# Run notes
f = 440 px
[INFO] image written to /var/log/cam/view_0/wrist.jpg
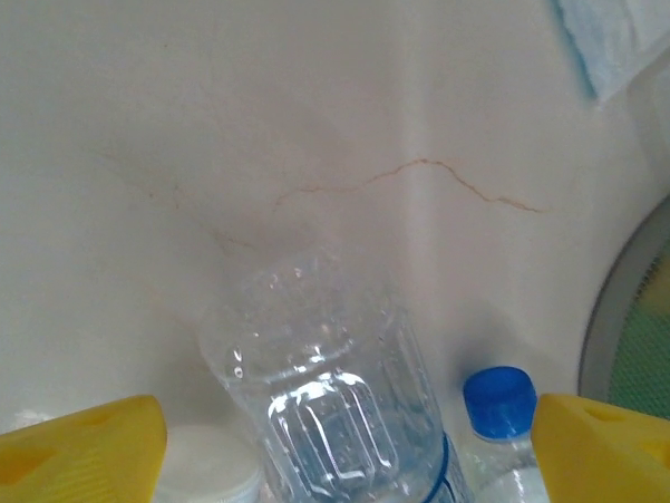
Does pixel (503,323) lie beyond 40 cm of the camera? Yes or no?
No.
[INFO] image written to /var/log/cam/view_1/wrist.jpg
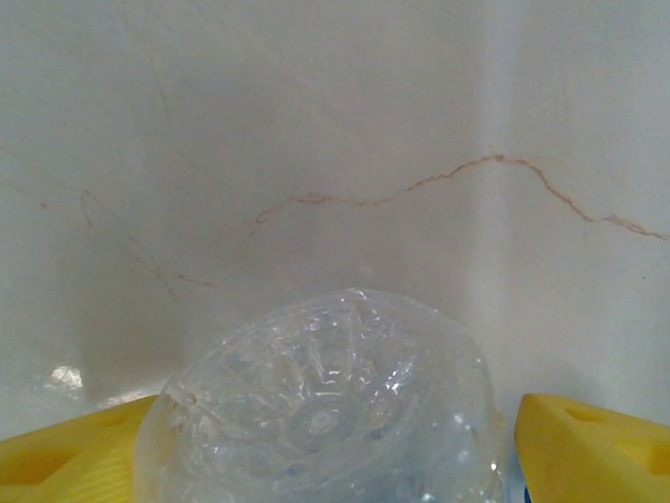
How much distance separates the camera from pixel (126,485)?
About 7.3 cm.
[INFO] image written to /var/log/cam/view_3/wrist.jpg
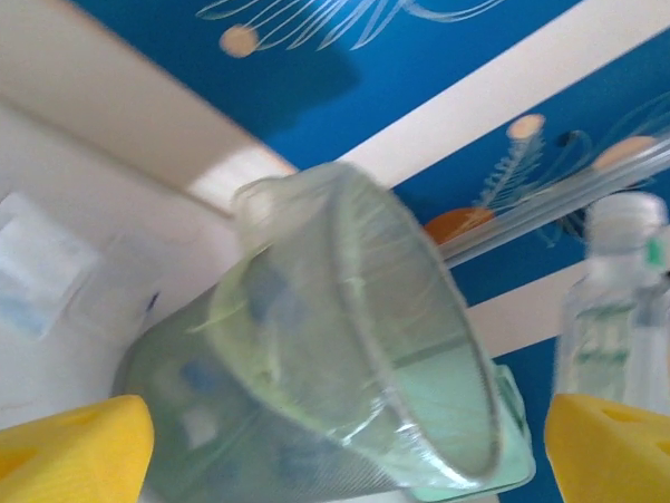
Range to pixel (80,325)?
About 41.0 cm.
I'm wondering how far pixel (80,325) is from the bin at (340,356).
About 28.5 cm.
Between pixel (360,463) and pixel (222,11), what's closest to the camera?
Pixel (360,463).
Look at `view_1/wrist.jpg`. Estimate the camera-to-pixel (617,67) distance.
About 11.2 cm.
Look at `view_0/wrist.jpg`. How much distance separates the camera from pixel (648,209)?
About 23.0 cm.
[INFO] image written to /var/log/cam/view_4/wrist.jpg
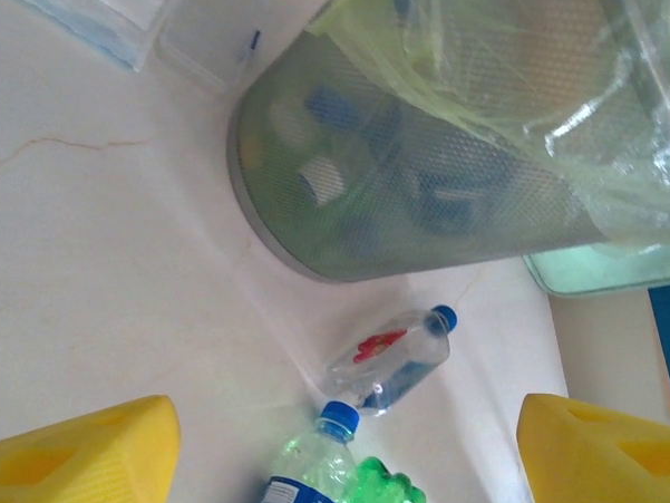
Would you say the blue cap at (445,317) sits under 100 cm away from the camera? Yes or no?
Yes.
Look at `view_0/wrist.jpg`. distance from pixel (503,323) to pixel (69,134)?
About 19.2 cm.
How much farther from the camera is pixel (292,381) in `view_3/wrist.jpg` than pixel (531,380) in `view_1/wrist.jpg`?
14.1 cm.
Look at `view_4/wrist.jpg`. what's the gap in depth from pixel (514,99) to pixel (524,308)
About 47.2 cm.
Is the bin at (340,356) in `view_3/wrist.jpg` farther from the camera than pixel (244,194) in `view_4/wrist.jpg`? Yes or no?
No.
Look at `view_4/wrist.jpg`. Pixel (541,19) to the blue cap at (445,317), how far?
About 33.2 cm.
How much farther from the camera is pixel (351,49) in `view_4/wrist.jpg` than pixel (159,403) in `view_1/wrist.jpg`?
13.7 cm.
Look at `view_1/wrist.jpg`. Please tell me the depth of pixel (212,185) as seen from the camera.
About 9.4 cm.
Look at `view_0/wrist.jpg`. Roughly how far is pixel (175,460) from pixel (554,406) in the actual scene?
About 11.1 cm.
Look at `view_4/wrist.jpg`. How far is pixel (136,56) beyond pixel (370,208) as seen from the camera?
About 5.0 cm.
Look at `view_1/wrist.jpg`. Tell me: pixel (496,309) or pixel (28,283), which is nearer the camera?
Pixel (28,283).
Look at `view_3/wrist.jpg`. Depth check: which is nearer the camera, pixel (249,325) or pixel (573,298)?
Pixel (573,298).
